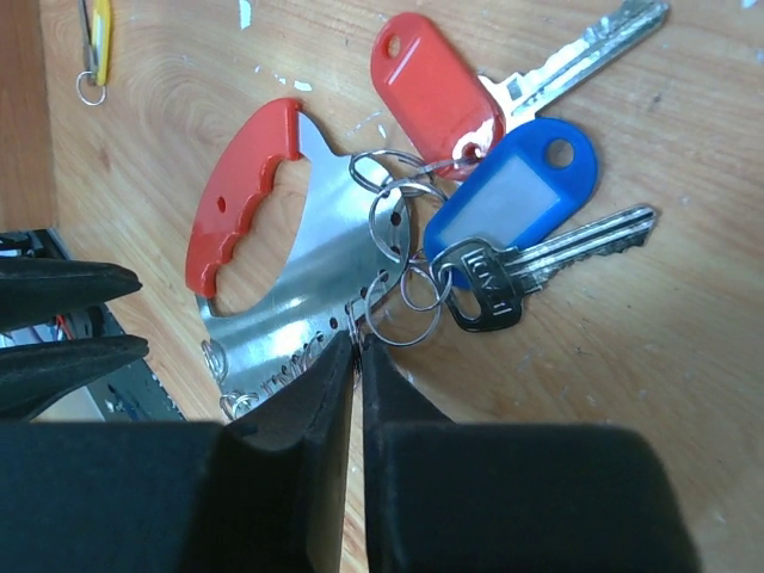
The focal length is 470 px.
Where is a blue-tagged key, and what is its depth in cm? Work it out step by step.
Position in the image: (513, 197)
Edge pixels: (477, 166), (547, 236)
Span in pixels = sqrt((547 - 477)^2 + (236 - 166)^2) = 99 px
True span: about 2.3 cm
Depth = focal length * true span / span in pixels = 470 * 2.3 / 99 = 10.9 cm
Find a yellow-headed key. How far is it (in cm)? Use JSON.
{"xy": [100, 34], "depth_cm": 24.6}
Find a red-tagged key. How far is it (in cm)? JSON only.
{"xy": [436, 90], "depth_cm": 11.5}
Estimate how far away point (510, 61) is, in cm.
10.4
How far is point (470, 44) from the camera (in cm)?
11.0
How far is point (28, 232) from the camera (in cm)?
42.3
